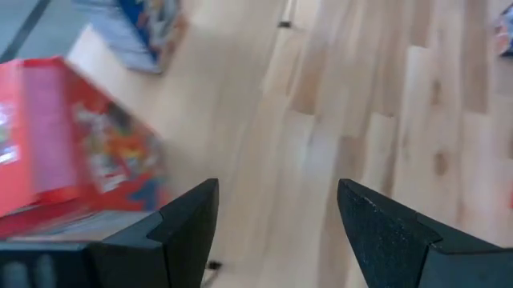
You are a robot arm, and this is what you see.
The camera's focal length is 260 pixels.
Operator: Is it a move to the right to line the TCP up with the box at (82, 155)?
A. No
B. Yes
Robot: A
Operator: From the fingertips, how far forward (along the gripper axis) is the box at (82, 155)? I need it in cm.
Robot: 0.6 cm
